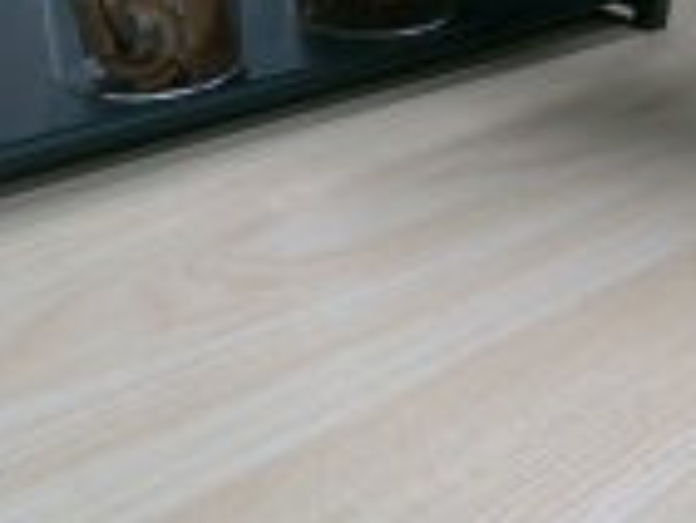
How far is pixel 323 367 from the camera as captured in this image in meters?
0.23

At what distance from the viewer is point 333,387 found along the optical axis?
0.22 m

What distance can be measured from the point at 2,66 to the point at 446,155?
0.524ft

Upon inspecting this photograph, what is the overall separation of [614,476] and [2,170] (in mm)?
185

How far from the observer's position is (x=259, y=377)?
225 millimetres

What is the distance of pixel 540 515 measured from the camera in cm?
18.9

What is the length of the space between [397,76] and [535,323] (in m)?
0.16

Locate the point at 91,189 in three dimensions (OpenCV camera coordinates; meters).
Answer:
(-0.073, -0.020, 0.302)

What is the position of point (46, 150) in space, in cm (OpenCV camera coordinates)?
(-8.4, -3.1, 29.7)

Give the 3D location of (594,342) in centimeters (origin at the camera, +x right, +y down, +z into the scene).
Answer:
(5.3, 1.8, 23.5)

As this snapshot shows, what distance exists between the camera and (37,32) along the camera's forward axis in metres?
0.40

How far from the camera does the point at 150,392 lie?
0.22m

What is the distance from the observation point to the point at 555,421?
0.694ft

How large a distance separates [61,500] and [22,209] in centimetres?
11.9

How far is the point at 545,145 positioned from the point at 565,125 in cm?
1.7

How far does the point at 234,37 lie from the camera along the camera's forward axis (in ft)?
1.15

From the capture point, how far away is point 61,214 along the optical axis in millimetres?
288

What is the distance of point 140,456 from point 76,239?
91 millimetres
